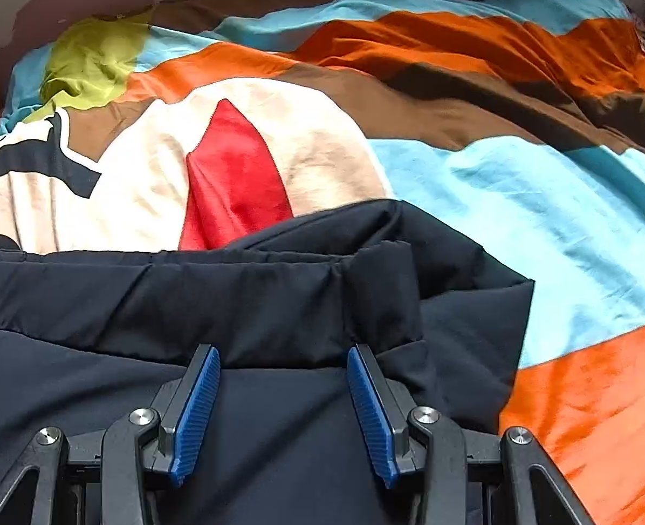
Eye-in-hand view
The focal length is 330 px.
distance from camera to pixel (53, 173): 247 millimeters
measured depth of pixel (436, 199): 256 millimeters
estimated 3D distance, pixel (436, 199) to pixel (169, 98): 357 millimeters
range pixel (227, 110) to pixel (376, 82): 173 millimeters
